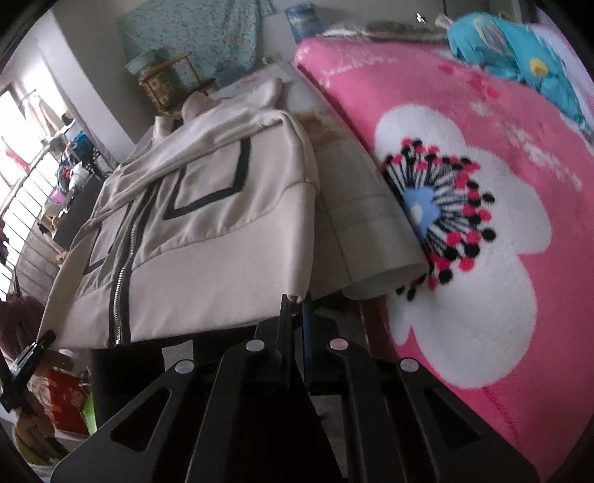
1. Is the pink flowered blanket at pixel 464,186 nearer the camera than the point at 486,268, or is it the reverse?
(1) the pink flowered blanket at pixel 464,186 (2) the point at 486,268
2
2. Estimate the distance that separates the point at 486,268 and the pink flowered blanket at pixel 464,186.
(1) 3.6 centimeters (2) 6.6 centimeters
2
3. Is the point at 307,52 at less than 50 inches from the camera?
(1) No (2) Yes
2
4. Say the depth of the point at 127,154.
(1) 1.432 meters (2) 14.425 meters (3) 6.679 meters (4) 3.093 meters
1
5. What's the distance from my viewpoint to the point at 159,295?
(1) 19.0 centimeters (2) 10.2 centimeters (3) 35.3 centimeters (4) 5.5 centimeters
1
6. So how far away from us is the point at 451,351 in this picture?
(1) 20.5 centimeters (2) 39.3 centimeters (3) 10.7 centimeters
3
